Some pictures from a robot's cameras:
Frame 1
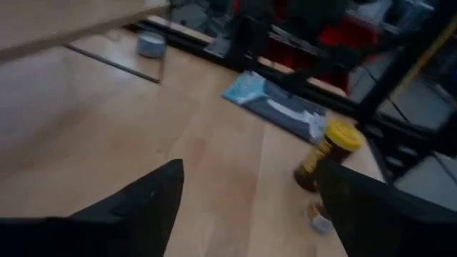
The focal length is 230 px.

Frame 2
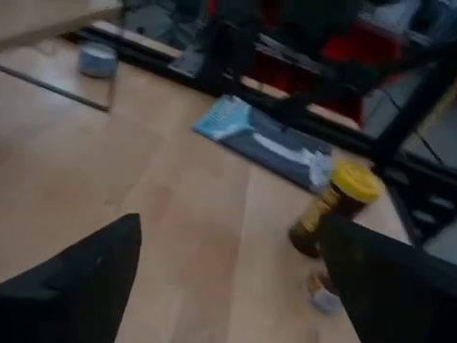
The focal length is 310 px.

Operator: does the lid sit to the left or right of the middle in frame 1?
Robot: right
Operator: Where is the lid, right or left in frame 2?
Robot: right
